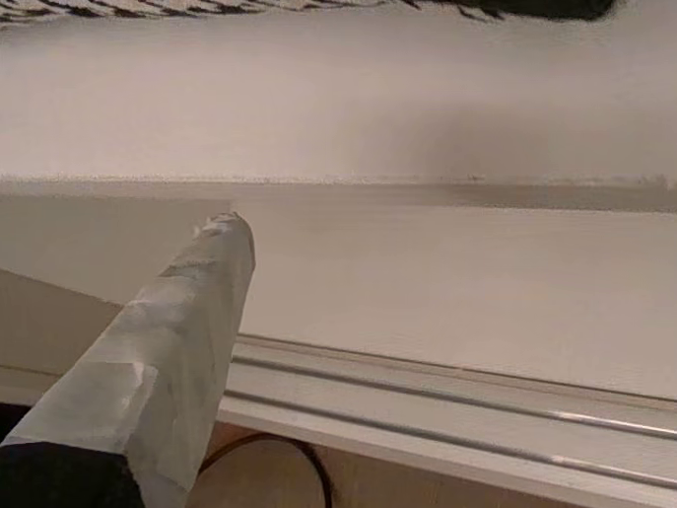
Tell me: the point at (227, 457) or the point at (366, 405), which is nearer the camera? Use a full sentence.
Depth-wise, of the point at (227, 457) and the point at (366, 405), the nearer is the point at (366, 405).
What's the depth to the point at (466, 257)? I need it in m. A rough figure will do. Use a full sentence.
Judging by eye, the point at (466, 257) is 0.65 meters from the camera.
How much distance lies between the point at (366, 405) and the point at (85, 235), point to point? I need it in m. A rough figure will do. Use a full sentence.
distance from the point at (366, 405) to the point at (85, 235) is roughly 0.33 meters
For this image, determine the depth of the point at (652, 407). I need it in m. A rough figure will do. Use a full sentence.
The scene depth at the point at (652, 407) is 0.52 meters.
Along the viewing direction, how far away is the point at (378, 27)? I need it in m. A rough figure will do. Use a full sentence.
The point at (378, 27) sits 0.19 meters from the camera.
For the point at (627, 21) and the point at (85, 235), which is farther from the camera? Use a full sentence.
Comparing the point at (85, 235) and the point at (627, 21), the more distant object is the point at (85, 235).
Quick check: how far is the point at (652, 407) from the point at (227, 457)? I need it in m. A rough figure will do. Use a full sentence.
In the real scene, the point at (652, 407) and the point at (227, 457) are separated by 0.52 meters, point to point.
